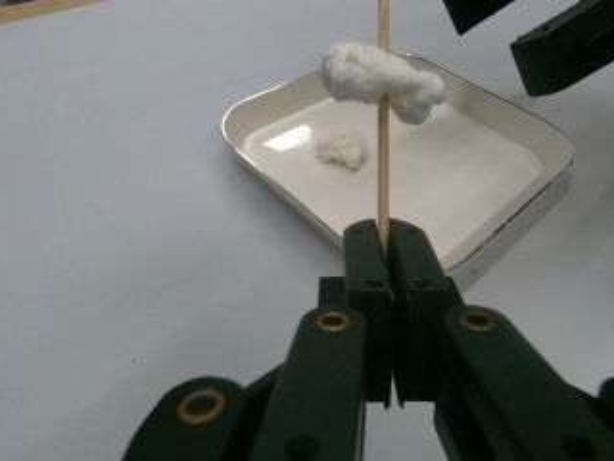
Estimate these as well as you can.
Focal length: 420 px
Pixel (x=565, y=438) has a depth from the camera of 4 cm.
Between pixel (x=325, y=271) and pixel (x=60, y=62), the greater distance from the camera belongs to pixel (x=60, y=62).
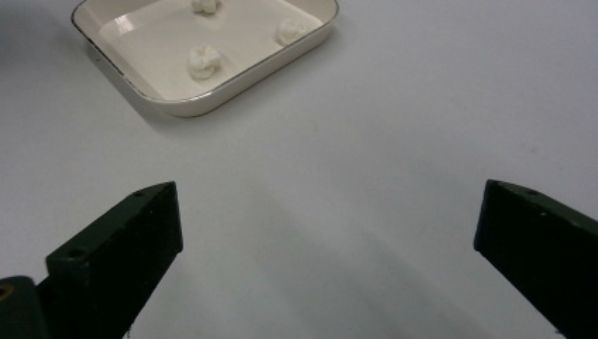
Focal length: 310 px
Pixel (x=93, y=110) has a depth from the camera of 18 cm.
Between the tray seen at (x=213, y=103) and pixel (x=401, y=239), the greater distance from the camera belongs to the tray seen at (x=213, y=103).
